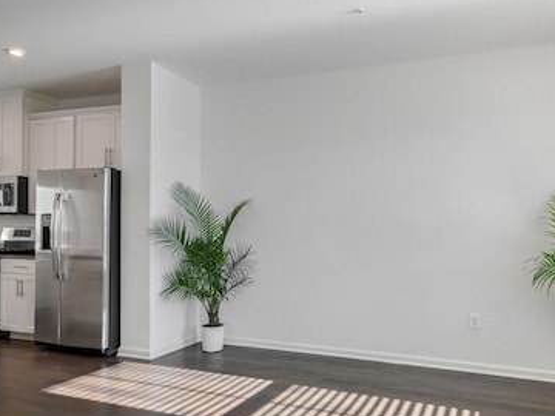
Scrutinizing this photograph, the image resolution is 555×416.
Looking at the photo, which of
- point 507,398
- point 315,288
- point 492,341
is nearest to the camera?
point 507,398

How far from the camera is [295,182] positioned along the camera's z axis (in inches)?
177

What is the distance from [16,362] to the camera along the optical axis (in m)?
4.30

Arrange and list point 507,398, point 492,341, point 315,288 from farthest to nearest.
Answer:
point 315,288 > point 492,341 > point 507,398

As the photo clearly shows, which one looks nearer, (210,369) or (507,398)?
(507,398)

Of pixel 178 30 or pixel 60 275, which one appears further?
pixel 60 275

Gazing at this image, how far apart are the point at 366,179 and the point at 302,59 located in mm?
1226

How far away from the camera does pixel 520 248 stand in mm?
3452

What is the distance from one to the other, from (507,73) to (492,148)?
0.64 m

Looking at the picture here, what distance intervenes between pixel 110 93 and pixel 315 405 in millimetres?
4282

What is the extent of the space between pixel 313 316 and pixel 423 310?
109 centimetres

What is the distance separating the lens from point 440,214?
3792 mm

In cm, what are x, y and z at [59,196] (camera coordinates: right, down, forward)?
(-209, -9, 469)

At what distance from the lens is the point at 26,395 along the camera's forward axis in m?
3.39

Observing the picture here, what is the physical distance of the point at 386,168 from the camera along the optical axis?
4.07m

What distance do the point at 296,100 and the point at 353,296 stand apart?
2025mm

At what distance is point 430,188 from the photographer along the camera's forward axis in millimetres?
3854

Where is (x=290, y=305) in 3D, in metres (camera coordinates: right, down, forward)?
(0.15, 1.00, 4.44)

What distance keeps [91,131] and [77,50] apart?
1041 mm

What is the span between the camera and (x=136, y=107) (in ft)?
14.8

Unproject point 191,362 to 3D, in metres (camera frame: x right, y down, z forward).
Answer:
(-0.77, 1.44, 4.12)

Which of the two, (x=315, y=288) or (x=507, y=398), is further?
(x=315, y=288)

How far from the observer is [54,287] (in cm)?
470
